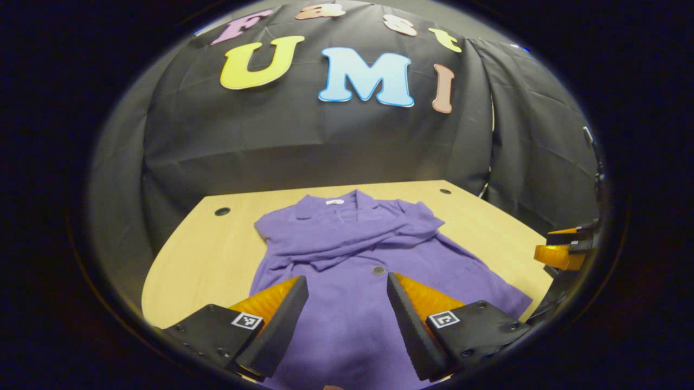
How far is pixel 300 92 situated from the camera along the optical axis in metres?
0.54

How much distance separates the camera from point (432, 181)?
0.90 metres

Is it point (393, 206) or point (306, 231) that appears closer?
point (306, 231)

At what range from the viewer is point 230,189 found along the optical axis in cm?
64.1

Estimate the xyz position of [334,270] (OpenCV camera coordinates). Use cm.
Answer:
(-2.4, 15.6, 30.4)

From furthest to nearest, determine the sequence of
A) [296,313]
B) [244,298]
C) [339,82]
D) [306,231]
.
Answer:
1. [339,82]
2. [306,231]
3. [244,298]
4. [296,313]

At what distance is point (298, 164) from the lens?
678mm

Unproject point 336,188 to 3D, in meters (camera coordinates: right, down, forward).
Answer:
(-0.043, -0.052, 0.749)

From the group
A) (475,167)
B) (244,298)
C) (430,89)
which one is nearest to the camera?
(244,298)

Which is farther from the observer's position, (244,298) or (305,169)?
(305,169)

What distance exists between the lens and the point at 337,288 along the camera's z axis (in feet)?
0.87

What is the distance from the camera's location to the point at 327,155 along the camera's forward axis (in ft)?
2.27

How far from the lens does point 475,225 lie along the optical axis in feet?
1.54

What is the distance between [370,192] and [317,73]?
60.6 centimetres

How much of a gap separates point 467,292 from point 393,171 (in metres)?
0.68

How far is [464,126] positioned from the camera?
29.10 inches

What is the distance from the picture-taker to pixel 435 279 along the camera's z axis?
0.27 m

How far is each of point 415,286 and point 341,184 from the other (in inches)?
26.94

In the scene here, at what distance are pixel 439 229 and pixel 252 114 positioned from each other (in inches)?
31.74

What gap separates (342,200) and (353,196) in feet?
0.15

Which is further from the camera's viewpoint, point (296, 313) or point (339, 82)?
point (339, 82)

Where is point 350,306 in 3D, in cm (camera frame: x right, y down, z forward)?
(0.6, 19.7, 22.9)

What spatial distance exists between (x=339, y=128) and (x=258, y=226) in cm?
50.8
